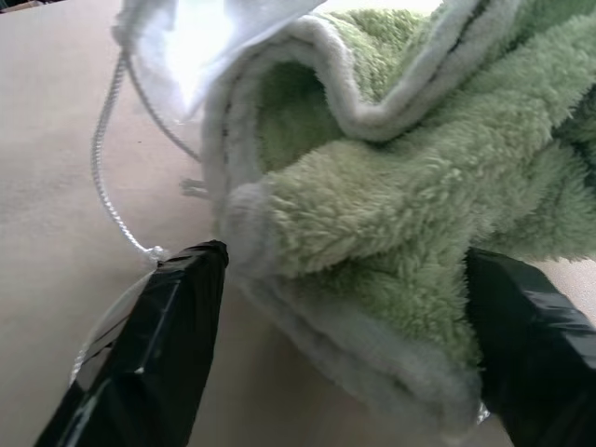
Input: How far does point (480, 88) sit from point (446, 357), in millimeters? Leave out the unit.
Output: 55
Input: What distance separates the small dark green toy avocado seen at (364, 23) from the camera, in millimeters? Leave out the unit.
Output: not visible
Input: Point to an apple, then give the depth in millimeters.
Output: not visible
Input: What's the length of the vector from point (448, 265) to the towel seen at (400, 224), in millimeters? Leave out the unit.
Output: 13
